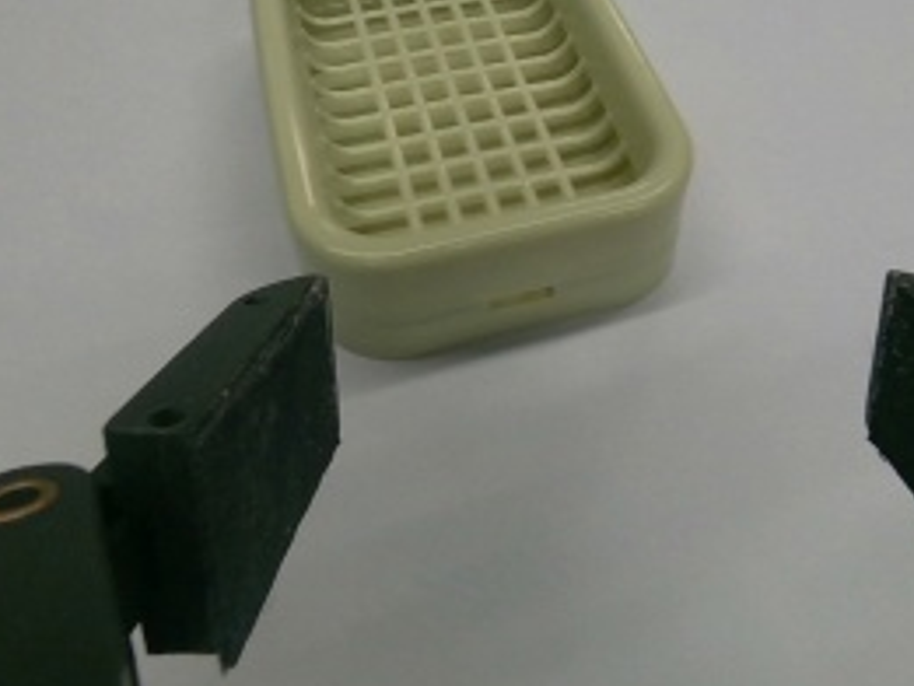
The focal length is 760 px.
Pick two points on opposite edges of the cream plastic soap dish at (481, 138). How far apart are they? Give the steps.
Real size ≈ 8.3 cm
Opposite edges: (279, 150), (653, 76)
Size in the image = √((653 − 279)² + (150 − 76)²) = 381 px
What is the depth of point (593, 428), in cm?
15.9
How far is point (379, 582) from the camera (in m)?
0.140
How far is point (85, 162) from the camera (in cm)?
19.6
